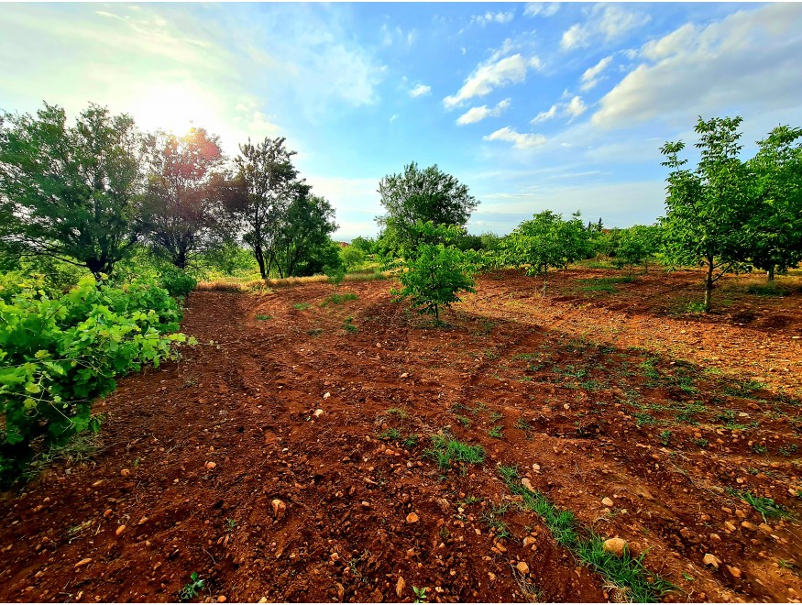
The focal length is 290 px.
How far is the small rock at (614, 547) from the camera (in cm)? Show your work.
Endpoints: (602, 547), (628, 547)
Real span ≈ 19.9 cm
Apparent span = 628 − 602 = 26 px
Distance from the camera = focal length × real span ÷ apparent span = 290 × 19.9 ÷ 26 = 222.0 cm
